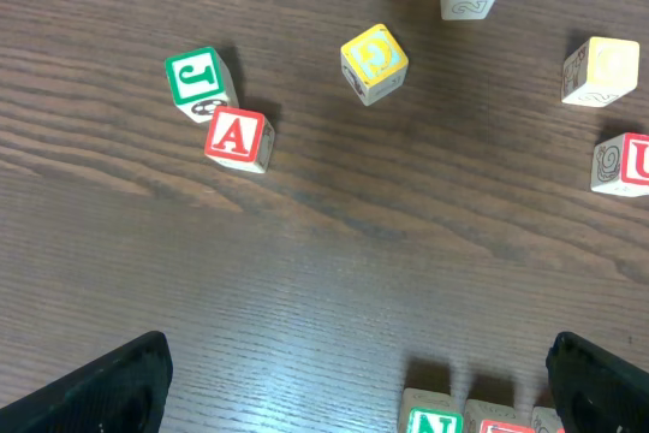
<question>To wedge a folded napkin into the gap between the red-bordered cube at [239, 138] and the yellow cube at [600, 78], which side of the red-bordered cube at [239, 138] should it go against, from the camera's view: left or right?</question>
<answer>Right</answer>
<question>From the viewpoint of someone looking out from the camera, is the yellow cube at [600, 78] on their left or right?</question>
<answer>Right</answer>
